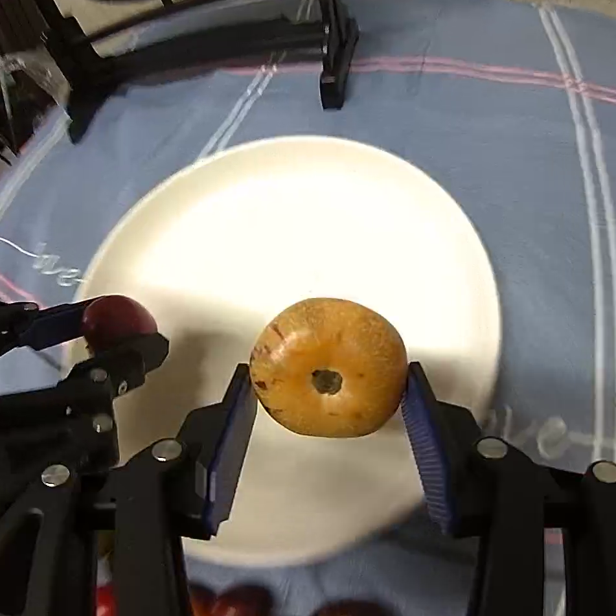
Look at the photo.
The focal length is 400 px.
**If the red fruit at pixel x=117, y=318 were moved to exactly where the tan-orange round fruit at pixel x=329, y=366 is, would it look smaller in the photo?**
No

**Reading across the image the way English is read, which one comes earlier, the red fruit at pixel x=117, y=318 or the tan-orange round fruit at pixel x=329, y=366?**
The red fruit

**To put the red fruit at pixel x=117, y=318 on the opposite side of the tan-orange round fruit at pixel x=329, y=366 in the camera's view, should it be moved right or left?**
Right

